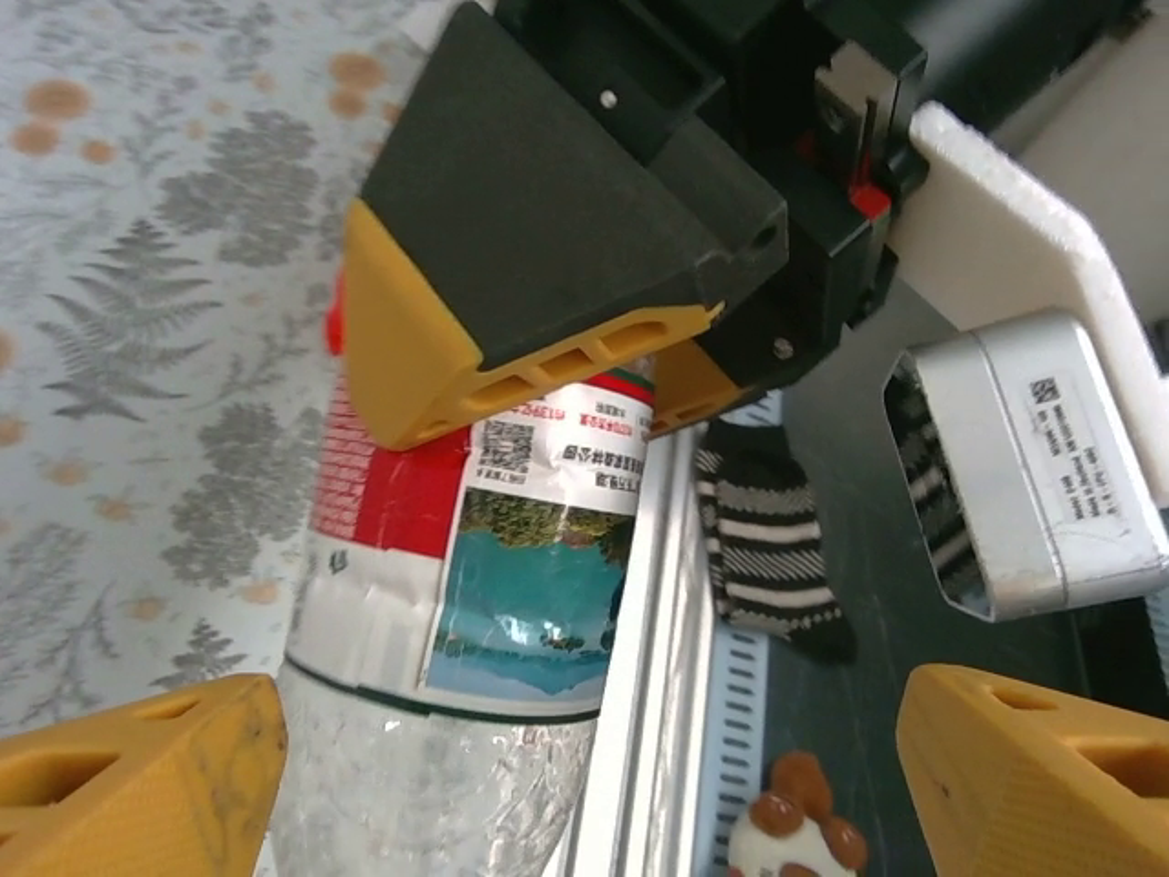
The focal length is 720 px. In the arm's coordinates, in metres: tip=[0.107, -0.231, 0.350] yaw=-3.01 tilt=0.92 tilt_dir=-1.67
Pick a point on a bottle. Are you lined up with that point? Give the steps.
Bottle: at (441, 680)
Going straight down, the gripper lands at: (534, 725)
Error right in the image ≈ -0.016 m
Error up in the image ≈ 0.007 m
Image right, in the arm's axes = (cos(yaw), sin(yaw)) = (cos(-3.01), sin(-3.01)) = (-0.991, -0.131)
Image up, in the arm's axes = (-sin(yaw), cos(yaw)) = (0.131, -0.991)
Move = error right × image right + error up × image up = -0.016 × (-0.991, -0.131) + 0.007 × (0.131, -0.991) = (0.017, -0.005) m
Target = tip + move = (0.107, -0.231) + (0.017, -0.005) = (0.124, -0.236) m
Distance to move = √(0.017² + (-0.005)²) = 0.018 m
Lined up (within 0.02 m)? 0.018 < 0.02, so yes
